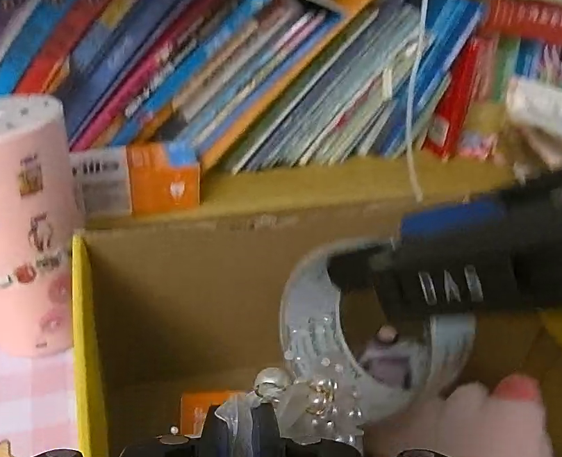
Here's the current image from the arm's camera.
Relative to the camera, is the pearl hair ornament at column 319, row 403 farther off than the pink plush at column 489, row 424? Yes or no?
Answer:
No.
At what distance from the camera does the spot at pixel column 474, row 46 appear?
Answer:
49 centimetres.
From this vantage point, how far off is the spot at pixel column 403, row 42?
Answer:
48 centimetres.
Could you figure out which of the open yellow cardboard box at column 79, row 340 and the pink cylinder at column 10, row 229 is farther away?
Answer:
The pink cylinder.
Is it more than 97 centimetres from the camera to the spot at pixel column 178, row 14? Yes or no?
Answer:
No.
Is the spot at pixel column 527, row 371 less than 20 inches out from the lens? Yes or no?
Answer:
Yes.
